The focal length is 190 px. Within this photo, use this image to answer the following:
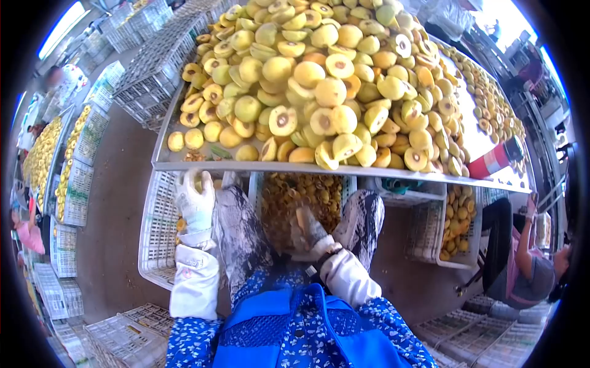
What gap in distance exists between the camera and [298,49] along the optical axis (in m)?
0.340

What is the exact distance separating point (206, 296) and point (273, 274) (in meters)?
0.216

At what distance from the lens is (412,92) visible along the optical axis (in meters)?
0.337

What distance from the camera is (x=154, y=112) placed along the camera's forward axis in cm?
58.5

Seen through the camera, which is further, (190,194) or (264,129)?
(264,129)

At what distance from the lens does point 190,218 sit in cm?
32.4

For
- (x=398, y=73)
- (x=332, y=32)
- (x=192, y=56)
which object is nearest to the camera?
(x=332, y=32)

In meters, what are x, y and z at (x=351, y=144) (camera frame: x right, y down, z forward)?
(0.117, -0.091, 0.356)

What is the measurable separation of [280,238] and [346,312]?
47.2 cm

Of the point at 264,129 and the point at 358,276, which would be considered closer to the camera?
the point at 358,276

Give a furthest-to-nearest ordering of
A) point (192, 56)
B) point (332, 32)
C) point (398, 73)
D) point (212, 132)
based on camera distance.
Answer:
point (192, 56) → point (212, 132) → point (398, 73) → point (332, 32)

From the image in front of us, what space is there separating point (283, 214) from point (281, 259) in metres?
0.218

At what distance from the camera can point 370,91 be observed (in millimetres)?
368

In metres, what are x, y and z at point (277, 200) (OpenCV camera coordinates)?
(-0.061, 0.039, 0.726)

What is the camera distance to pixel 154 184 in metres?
0.612

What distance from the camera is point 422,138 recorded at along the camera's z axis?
37.4cm

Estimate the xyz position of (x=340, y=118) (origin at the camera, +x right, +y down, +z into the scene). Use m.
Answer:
(0.091, -0.140, 0.340)

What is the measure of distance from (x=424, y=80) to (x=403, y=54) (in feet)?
0.286

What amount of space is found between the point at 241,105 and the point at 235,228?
309 millimetres

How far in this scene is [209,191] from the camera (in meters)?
0.348

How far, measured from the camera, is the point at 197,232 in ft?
1.023

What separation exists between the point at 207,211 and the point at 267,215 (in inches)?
15.51

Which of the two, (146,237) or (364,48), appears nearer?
(364,48)
